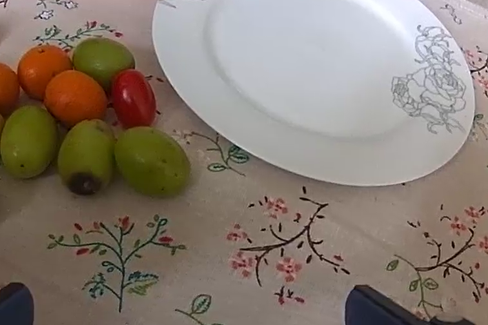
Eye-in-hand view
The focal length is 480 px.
Of the green fruit near 150,159 and the white plate near 319,66, the camera is farther from the white plate.
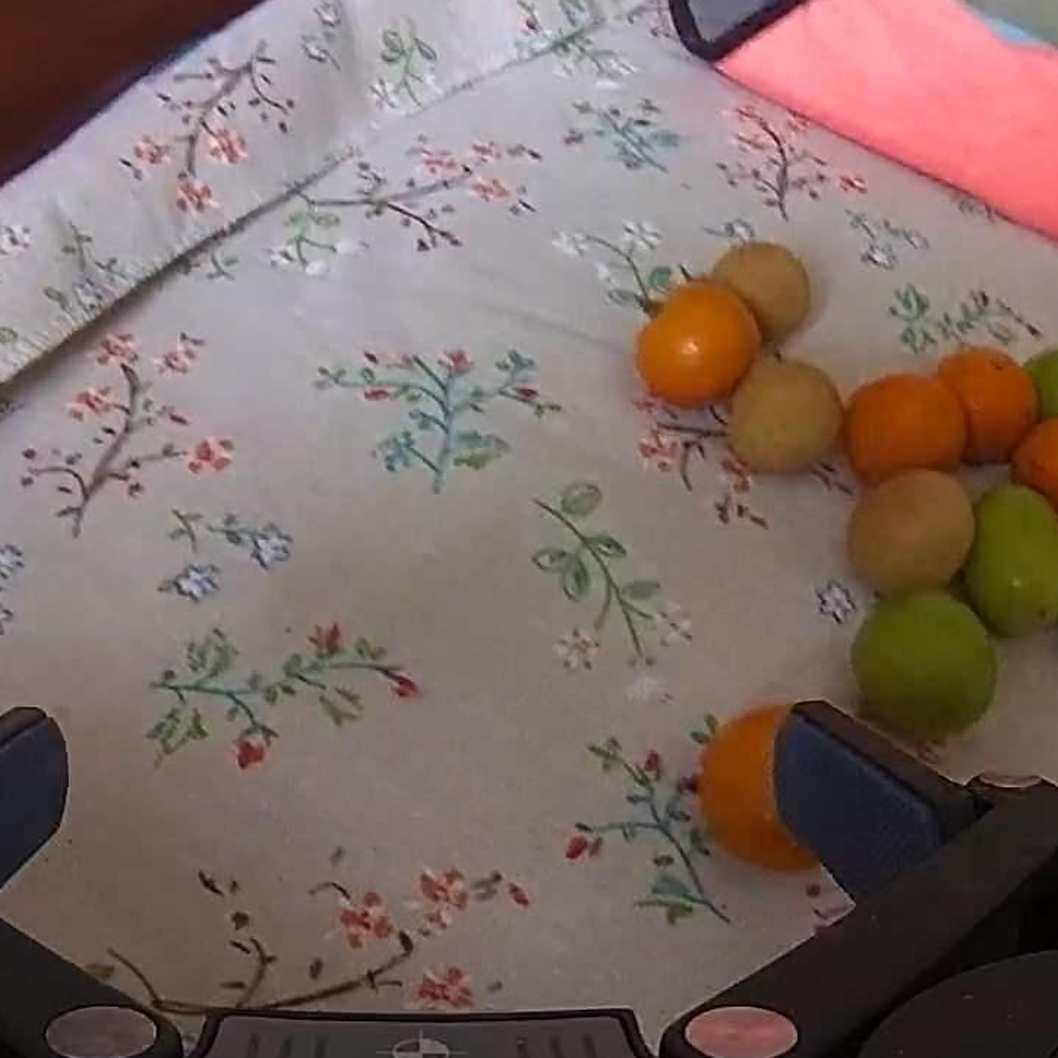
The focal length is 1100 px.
Of the pink towel near 1036,130 and the orange near 703,335, the camera is farther from the pink towel.
